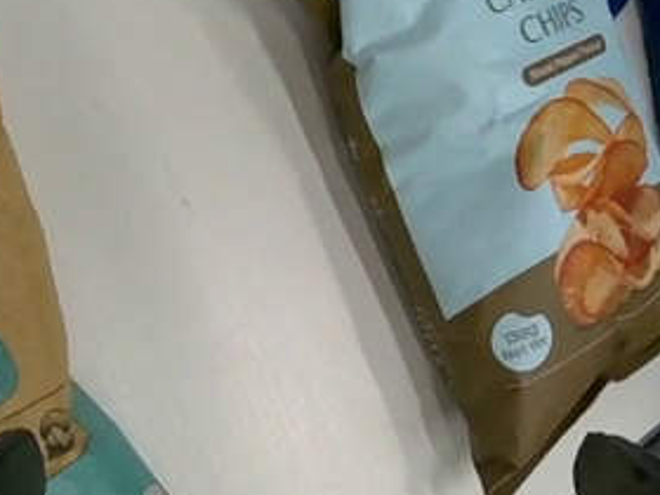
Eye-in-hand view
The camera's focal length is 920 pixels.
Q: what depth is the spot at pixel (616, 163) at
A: Its depth is about 41.8 centimeters.
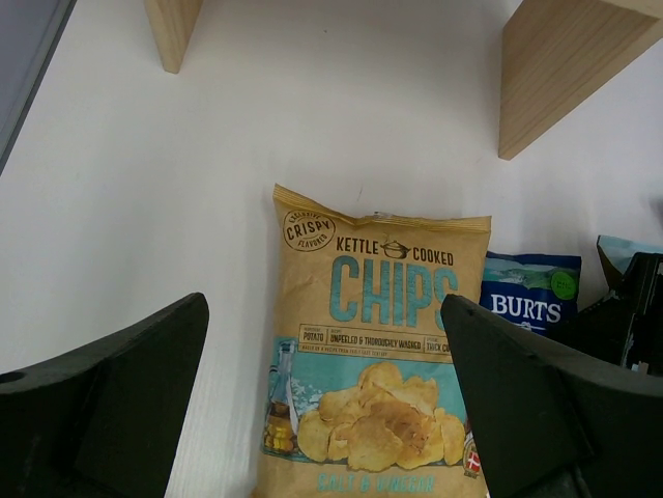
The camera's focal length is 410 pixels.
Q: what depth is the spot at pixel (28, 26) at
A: Its depth is about 40.9 centimeters.
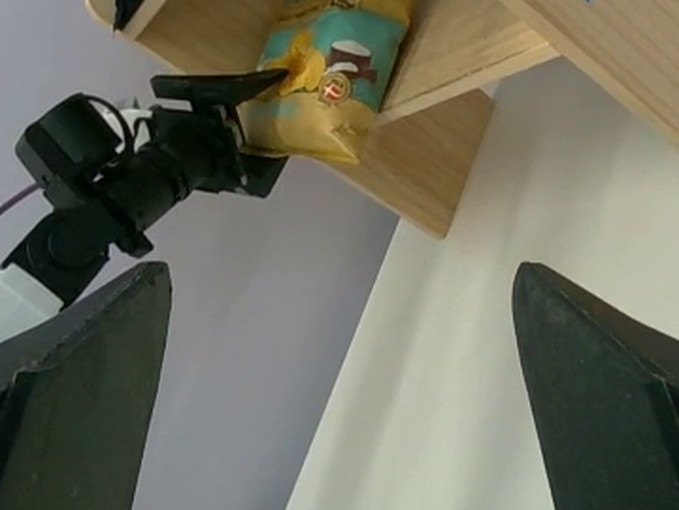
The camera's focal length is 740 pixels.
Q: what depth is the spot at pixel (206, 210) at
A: Its depth is about 90.4 centimeters.
